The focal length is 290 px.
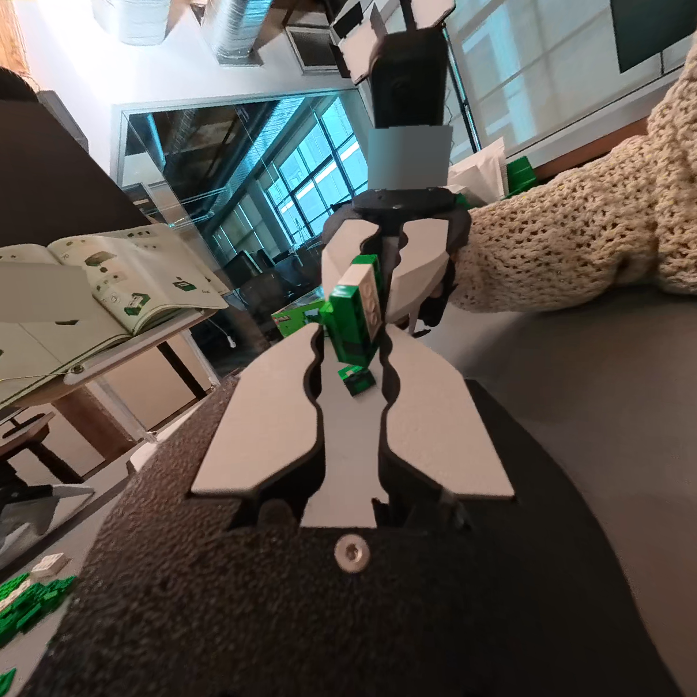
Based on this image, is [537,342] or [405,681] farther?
[537,342]

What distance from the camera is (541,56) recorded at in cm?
294.9

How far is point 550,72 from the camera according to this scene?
296.5 cm

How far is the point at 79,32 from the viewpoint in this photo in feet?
6.878

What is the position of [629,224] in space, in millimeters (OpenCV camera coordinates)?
(214, -94, 224)

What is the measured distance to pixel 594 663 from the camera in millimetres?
39

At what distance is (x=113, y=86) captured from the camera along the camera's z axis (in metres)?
2.184

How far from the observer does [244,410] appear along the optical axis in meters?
0.082

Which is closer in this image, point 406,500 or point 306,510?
point 406,500

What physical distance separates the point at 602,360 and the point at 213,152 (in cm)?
602.8

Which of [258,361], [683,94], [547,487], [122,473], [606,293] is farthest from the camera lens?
[122,473]

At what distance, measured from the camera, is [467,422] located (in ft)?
0.260

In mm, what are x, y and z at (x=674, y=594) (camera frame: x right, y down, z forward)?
(111, 84, 101)

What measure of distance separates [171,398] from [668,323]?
4082mm

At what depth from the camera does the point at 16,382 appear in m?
0.349

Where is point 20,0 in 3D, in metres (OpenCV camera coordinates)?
(-2.393, -2.535, 2.143)

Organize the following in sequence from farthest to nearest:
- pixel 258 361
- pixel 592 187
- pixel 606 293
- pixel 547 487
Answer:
pixel 606 293 > pixel 592 187 > pixel 258 361 > pixel 547 487

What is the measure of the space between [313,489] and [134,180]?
167.82 inches

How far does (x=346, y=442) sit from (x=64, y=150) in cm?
68.4

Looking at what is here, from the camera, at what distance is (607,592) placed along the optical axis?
1.92 inches

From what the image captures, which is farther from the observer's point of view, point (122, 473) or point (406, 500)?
point (122, 473)

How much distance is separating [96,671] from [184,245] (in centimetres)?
65.2

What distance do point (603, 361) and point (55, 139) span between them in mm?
825
